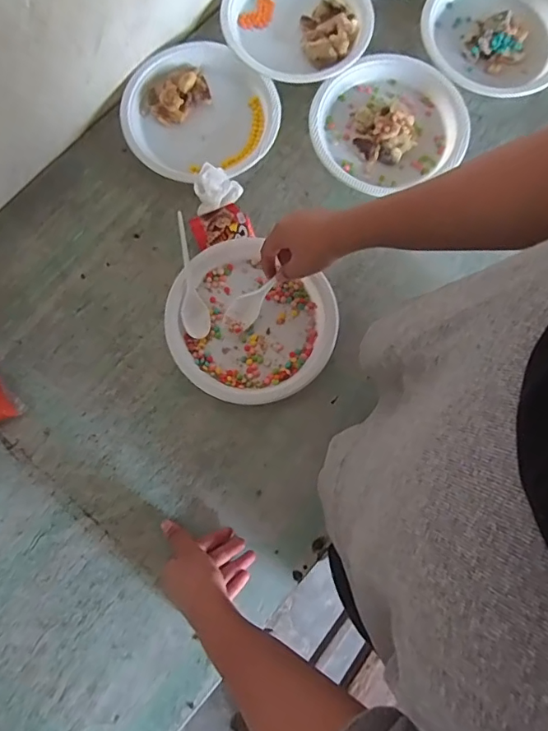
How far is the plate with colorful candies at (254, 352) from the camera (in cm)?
61.0
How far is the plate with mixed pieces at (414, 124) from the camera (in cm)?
66.0
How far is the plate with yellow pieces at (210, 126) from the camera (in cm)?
66.2
